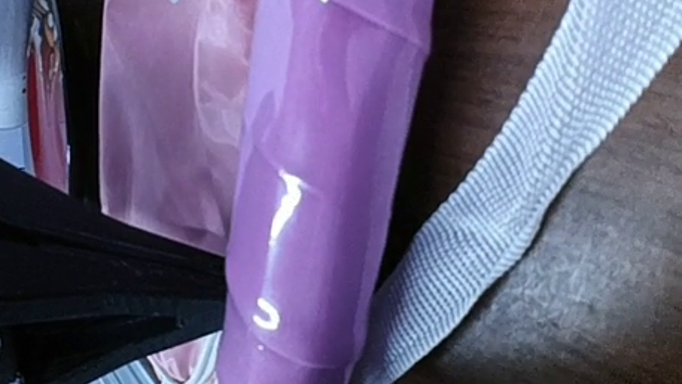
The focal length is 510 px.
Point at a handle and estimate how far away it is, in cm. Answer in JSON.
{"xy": [329, 146], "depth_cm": 6.5}
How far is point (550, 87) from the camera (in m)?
0.060
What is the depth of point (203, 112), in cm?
13.7
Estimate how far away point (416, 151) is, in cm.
8.3
